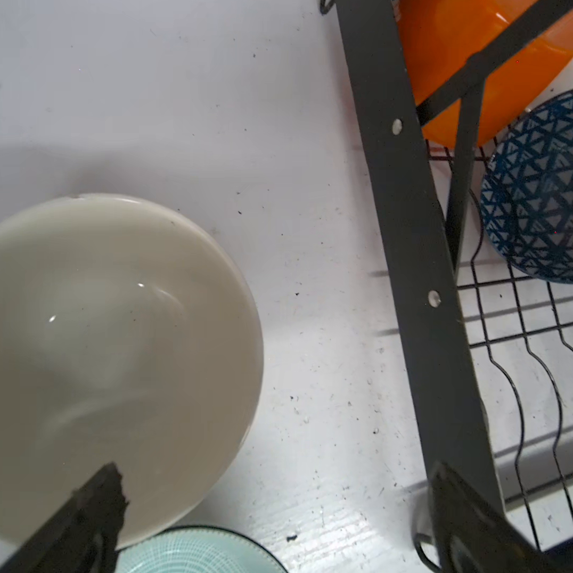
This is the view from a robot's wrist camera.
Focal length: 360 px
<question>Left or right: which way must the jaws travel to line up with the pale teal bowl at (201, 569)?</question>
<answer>left</answer>
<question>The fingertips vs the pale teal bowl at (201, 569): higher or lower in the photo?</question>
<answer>higher</answer>
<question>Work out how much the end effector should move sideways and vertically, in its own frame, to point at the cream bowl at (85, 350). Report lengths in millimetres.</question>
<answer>left: 91 millimetres, then down: 23 millimetres</answer>
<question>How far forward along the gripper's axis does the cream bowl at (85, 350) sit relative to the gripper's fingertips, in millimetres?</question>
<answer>82 millimetres</answer>
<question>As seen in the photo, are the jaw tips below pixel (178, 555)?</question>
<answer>no</answer>
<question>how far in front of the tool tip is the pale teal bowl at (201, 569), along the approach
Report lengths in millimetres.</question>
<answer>36 millimetres</answer>
